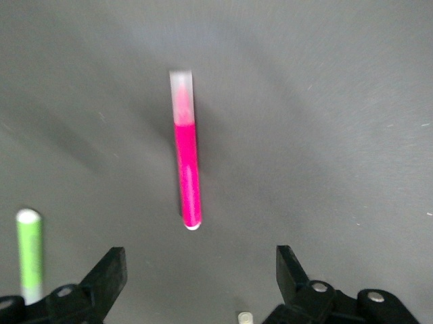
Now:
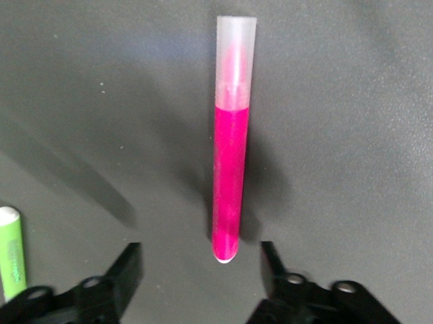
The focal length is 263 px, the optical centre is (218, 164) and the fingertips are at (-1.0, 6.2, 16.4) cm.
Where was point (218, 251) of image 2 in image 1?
[187, 220]
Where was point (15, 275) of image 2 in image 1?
[34, 264]
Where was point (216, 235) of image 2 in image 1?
[184, 209]
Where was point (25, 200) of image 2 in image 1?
[43, 202]
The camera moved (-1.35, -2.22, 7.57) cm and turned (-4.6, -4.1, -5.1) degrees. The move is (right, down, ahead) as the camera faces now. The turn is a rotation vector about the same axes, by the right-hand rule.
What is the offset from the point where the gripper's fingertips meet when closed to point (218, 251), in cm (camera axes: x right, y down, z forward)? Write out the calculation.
In image 1: (187, 220)
Lens distortion: small
Without the rotation = (187, 220) rotated by (4.6, 4.1, 5.1) degrees = (202, 196)
Parallax in y = 196 - 251 = -55 px
Pixels from centre = 196 - 164 = 32 px
Depth = (focal length * move down - pixels from centre * move ahead) / parallax = (263 * (-2.22) - 32 * 7.57) / (-55) = (-583.86 - 242.24) / (-55) = -826.1 / (-55) = 15.0 cm
Right of the camera = (x - centre x) * depth / focal length = (218 - 218) * 15.0 / 263 = 0.0 cm
Down from the camera = (y - centre y) * depth / focal length = (251 - 164) * 15.0 / 263 = 5.0 cm
Offset = (right, down, depth) - fingertips = (0.0, 5.0, 15.0) - (-1.0, 6.2, 16.4) = (1.0, -1.2, -1.4) cm
Between the fingers? maybe
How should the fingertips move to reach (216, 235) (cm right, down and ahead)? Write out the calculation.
In image 1: (184, 209)
Lens distortion: small
Without the rotation = (184, 209) rotated by (4.6, 4.1, 5.1) degrees = (200, 185)
Parallax in y = 185 - 235 = -50 px
Pixels from centre = 185 - 164 = 21 px
Depth = (focal length * move down - pixels from centre * move ahead) / parallax = (263 * (-2.22) - 21 * 7.57) / (-50) = (-583.86 - 158.97) / (-50) = -742.83 / (-50) = 14.9 cm
Right of the camera = (x - centre x) * depth / focal length = (216 - 218) * 14.9 / 263 = -0.1 cm
Down from the camera = (y - centre y) * depth / focal length = (235 - 164) * 14.9 / 263 = 4.0 cm
Offset = (right, down, depth) - fingertips = (-0.1, 4.0, 14.9) - (-1.0, 6.2, 16.4) = (0.9, -2.2, -1.5) cm
Between the fingers? no
